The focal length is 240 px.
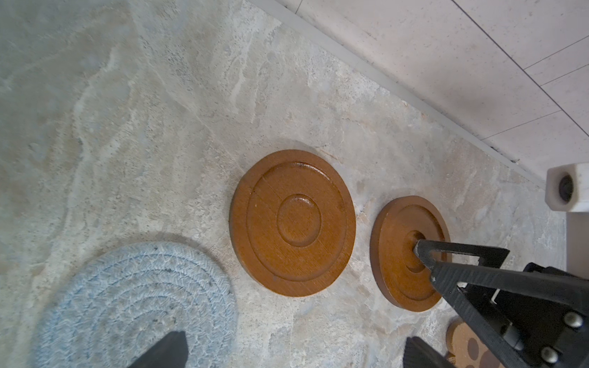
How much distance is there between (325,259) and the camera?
0.194 meters

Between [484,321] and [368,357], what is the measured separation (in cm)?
10.3

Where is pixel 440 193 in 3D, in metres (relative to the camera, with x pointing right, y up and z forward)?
(0.177, -0.012, 0.287)

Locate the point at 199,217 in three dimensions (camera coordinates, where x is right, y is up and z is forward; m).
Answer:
(-0.068, -0.023, 0.168)

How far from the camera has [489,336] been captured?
14.7 centimetres

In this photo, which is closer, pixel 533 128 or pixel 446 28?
pixel 446 28

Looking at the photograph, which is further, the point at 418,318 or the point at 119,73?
the point at 418,318

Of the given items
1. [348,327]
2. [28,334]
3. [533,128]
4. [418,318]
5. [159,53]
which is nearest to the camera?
[28,334]

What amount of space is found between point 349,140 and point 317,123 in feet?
0.124

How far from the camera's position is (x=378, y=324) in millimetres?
217

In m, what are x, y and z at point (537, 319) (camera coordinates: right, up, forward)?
(0.157, -0.082, 0.144)

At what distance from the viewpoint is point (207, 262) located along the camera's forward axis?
0.160 meters

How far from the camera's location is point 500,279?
0.150 metres

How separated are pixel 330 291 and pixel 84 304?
17.0 cm

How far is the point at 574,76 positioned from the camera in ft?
0.860

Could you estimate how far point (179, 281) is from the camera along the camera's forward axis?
0.503 feet

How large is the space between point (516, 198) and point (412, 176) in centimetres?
23.1

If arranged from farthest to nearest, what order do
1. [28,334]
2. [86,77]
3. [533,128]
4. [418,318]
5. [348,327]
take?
[533,128]
[418,318]
[348,327]
[86,77]
[28,334]

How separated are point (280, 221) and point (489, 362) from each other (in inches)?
12.52

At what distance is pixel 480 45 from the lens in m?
0.255

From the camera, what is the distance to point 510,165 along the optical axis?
38.2 cm

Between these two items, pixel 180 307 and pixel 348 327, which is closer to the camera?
pixel 180 307
